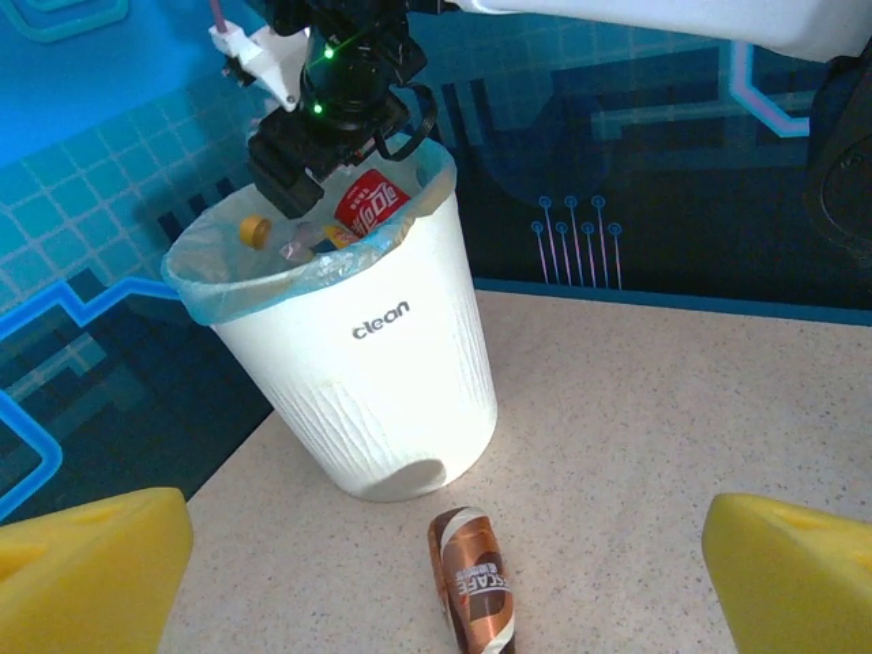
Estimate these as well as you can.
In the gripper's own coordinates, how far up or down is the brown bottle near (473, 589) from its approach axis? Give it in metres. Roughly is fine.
0.29 metres down.
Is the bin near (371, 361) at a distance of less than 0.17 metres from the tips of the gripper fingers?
No.
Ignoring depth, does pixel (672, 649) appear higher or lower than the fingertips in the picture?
Lower.
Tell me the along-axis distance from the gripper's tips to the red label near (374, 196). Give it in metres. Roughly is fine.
Approximately 0.42 metres.
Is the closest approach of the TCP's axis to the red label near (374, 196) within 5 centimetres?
No.
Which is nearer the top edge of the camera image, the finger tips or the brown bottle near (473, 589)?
The finger tips.
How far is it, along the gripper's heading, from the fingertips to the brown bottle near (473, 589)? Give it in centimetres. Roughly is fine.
Approximately 20 centimetres.
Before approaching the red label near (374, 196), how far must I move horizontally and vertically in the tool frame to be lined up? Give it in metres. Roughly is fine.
0.07 metres left, 0.04 metres down.
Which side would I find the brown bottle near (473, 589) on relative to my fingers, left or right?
Right.
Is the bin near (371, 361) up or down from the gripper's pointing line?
Down.
